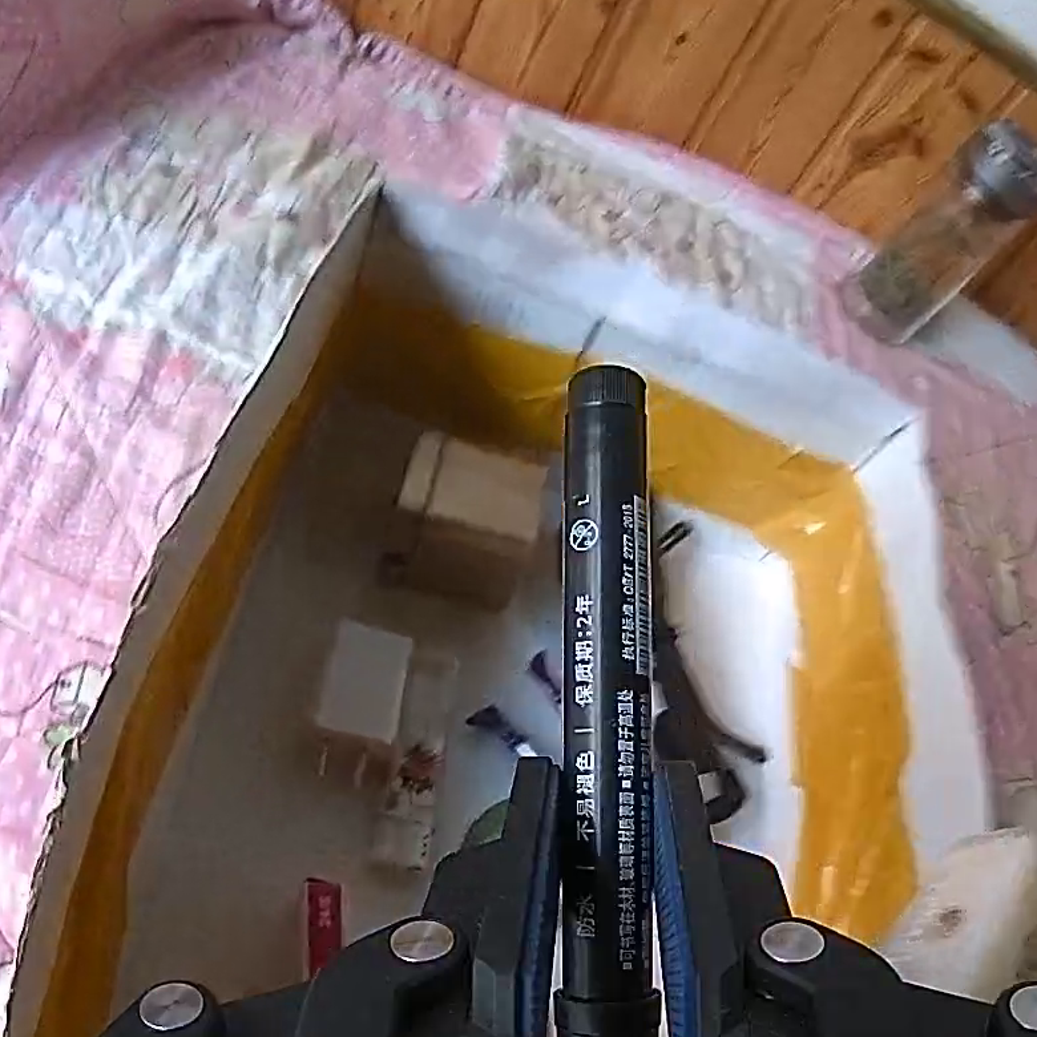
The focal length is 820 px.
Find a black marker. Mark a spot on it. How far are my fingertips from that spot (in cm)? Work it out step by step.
Where the fingertips would meet: at (601, 783), depth ≈ 13.1 cm
Black marker: at (606, 1011), depth ≈ 10.5 cm
Forward = object depth − fingertip depth = 10.5 − 13.1 = -2.6 cm
Right of the fingertips ≈ 0.1 cm
Down from the fingertips ≈ 2.8 cm
Total distance = √(forward² + right² + down²) = √((-2.6)² + 0.1² + 2.8²) = 3.8 cm
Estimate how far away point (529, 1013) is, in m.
0.07
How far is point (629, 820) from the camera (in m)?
0.11
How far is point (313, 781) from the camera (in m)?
0.26
